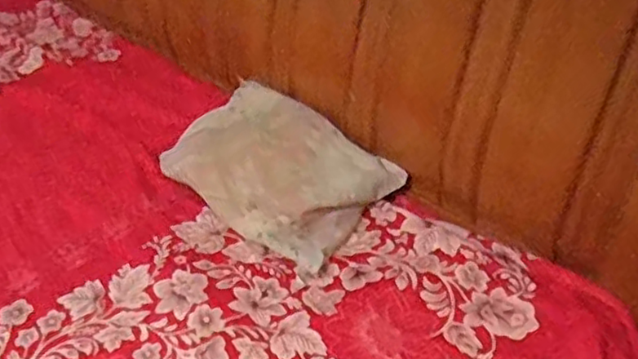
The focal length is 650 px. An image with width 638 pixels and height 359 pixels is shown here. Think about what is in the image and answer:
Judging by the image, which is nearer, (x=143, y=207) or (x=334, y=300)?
(x=334, y=300)

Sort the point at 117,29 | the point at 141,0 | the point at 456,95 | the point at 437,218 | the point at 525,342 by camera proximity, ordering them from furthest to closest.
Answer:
the point at 117,29 > the point at 141,0 > the point at 437,218 > the point at 456,95 > the point at 525,342

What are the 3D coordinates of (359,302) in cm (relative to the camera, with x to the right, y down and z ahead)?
(5.2, 15.8, 83.6)

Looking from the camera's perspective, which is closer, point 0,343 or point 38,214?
point 0,343

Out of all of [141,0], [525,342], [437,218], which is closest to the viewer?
[525,342]

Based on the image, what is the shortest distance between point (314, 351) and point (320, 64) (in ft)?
1.513

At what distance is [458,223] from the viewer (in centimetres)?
95.9

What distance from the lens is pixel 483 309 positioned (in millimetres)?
824

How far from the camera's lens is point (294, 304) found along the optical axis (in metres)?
0.841

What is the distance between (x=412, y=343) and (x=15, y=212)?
0.629 meters

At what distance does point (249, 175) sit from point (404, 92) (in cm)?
26.1

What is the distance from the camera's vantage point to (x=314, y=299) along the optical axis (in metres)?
0.848

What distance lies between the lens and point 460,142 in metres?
0.903

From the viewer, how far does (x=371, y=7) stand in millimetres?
918

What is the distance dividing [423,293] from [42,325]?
489 millimetres

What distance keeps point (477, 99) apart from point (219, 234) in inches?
16.35

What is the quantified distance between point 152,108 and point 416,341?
697mm

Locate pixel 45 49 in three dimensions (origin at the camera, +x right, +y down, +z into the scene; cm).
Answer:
(-59.3, -28.2, 140.4)

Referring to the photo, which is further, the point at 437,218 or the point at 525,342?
the point at 437,218

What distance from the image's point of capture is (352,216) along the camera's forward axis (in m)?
0.946

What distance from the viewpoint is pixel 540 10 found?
2.510 ft

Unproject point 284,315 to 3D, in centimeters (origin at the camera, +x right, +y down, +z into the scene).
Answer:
(-4.4, 17.3, 82.7)

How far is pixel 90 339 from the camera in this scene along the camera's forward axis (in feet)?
2.646
